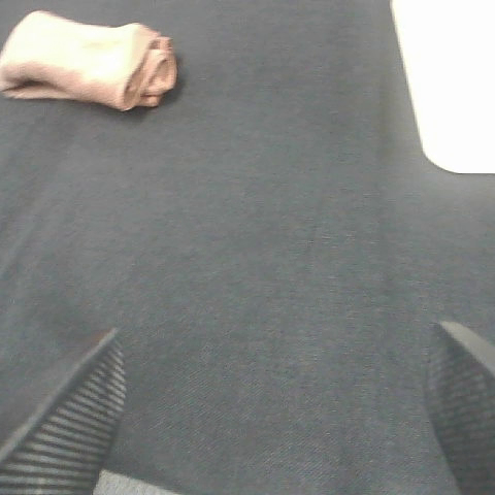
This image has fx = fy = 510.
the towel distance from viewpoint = 48 cm
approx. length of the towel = 17 cm
